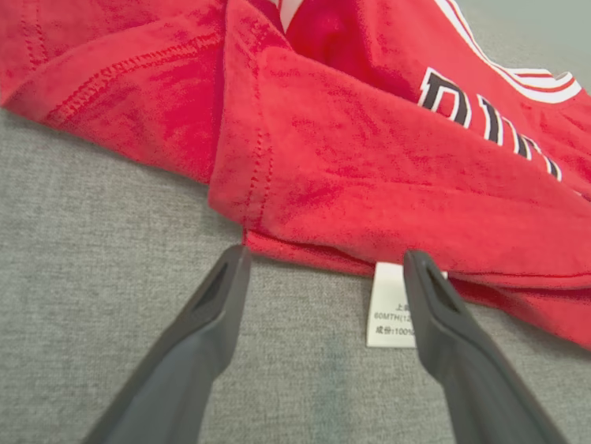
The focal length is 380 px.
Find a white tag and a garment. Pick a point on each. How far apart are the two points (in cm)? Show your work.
White tag: pixel (389, 322), depth ≈ 13.3 cm
Garment: pixel (323, 99), depth ≈ 13.3 cm
Gap in the image plane ≈ 8.0 cm
Depth gap = 13.3 − 13.3 = 0.0 cm
Straight-line distance = √(gap in the image plane² + depth gap²) = √(8.0² + 0.0²) = 8.0 cm
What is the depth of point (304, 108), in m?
0.131
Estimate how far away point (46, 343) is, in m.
0.099
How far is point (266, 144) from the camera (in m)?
0.119
